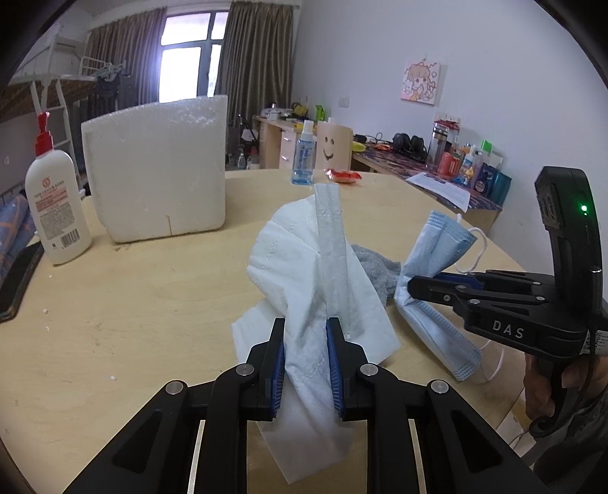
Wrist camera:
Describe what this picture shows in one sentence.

A black gripper holds a white tissue over a light wooden table, while a second hand-held gripper on the right holds a blue face mask, in a room with curtains, a bunk bed and desks.

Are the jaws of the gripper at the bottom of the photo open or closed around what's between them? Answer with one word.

Closed

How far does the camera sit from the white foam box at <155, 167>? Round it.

~19 cm.

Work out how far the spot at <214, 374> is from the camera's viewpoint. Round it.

~14 cm.

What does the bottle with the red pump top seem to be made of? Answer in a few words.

White plastic

